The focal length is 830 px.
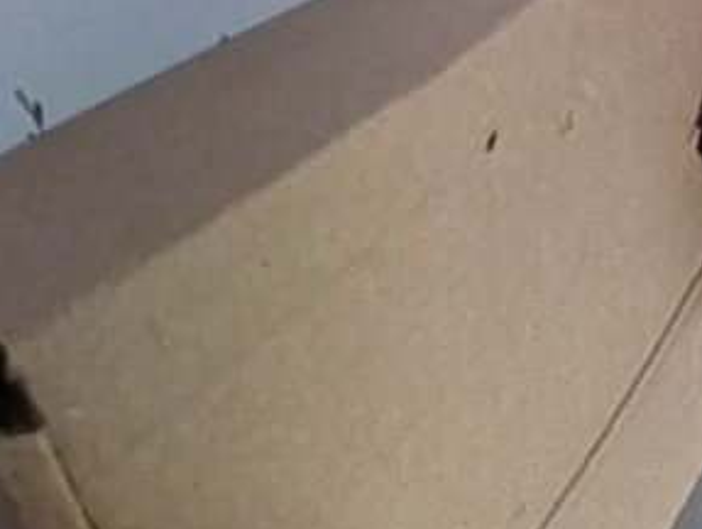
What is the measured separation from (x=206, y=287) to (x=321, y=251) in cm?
1.5

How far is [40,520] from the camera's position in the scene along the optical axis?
61mm

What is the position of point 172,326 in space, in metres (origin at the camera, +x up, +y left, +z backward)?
(-0.005, 0.015, -0.067)

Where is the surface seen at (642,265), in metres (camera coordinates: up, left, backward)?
(-0.001, -0.057, -0.157)

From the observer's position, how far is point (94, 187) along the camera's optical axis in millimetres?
82

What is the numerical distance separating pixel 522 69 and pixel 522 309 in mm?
33

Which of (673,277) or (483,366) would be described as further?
(673,277)

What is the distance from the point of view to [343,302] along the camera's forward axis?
0.084 meters

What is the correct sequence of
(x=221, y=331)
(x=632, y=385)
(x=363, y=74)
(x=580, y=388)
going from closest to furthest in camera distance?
(x=221, y=331)
(x=363, y=74)
(x=580, y=388)
(x=632, y=385)

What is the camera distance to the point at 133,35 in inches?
4.48

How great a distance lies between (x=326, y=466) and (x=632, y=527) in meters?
0.127

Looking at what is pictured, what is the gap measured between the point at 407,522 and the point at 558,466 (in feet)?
0.155

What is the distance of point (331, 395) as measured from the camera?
0.279 ft

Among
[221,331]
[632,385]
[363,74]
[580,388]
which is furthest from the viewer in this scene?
[632,385]

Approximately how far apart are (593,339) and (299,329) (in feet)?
0.256

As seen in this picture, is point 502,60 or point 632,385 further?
point 632,385

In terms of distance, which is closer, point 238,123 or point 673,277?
point 238,123

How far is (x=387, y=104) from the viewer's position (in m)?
0.086

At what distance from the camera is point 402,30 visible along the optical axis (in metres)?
0.111

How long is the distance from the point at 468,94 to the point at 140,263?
0.162ft

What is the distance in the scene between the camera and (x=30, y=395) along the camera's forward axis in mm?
58

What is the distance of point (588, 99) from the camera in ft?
0.413

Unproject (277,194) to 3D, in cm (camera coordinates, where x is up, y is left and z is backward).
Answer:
(0.6, 0.7, -7.4)
